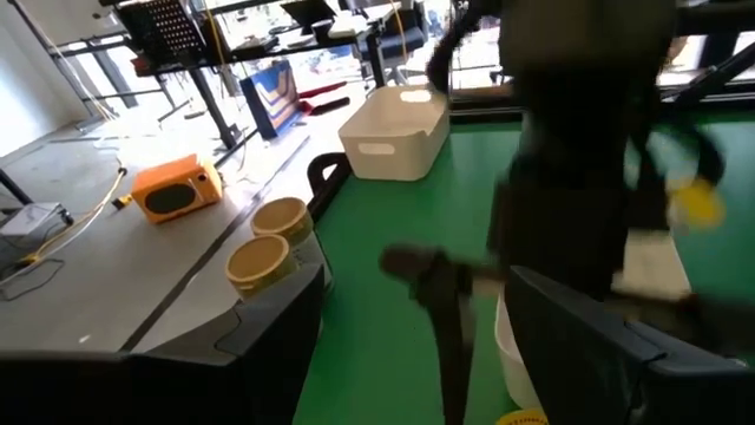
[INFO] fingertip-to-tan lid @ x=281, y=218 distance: 30 centimeters
